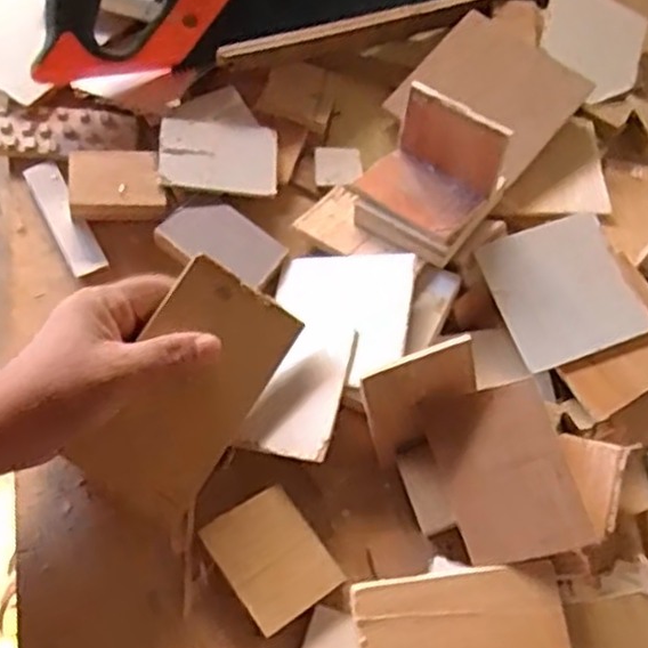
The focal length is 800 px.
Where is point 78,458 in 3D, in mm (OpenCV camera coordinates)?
(-130, 71, 411)

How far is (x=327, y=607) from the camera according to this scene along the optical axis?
424mm

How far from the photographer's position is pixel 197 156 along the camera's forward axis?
1.682ft

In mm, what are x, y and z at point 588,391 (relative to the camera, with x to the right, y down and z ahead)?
(151, 39, 476)

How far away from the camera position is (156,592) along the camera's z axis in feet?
1.397

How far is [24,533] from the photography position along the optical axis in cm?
42.7

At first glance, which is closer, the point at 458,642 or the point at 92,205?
the point at 458,642

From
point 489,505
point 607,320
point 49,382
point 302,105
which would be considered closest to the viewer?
point 49,382

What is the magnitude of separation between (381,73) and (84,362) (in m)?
0.305

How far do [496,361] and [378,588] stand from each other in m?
0.154

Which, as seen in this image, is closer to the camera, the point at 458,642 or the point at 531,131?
the point at 458,642

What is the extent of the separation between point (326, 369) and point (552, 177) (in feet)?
0.690

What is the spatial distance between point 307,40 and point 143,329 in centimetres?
23.9

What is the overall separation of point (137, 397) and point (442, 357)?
0.160 metres

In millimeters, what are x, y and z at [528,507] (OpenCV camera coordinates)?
(102, 92, 413)

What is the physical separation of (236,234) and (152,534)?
18.9 cm

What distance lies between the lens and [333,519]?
1.484 ft

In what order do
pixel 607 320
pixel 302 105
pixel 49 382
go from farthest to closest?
1. pixel 302 105
2. pixel 607 320
3. pixel 49 382

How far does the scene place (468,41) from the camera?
566mm

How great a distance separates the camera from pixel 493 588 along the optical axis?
0.409 metres

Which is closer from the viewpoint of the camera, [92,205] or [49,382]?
[49,382]

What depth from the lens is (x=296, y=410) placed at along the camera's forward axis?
0.446 m

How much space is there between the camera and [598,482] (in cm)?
44.9
